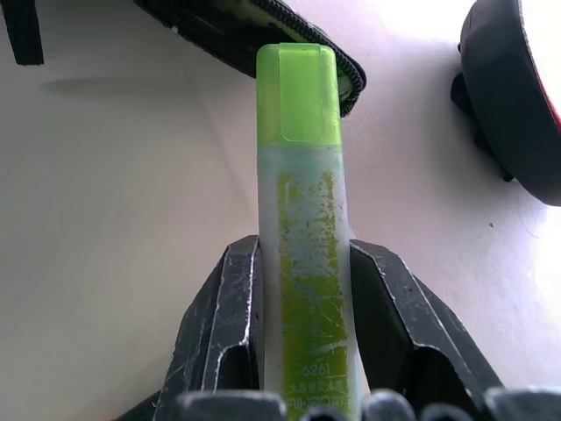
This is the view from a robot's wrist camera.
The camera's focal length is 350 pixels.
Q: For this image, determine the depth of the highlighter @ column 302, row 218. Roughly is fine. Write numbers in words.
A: three inches
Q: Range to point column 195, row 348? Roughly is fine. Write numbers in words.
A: two inches
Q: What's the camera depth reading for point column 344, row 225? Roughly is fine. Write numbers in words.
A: three inches
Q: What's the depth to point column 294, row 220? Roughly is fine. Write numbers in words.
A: three inches
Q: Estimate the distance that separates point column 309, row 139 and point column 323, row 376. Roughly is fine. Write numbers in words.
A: two inches
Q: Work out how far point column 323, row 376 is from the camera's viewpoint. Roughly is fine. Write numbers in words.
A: three inches
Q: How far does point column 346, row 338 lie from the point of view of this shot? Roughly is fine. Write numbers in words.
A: three inches
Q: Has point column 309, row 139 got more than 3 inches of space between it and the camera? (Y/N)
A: Y
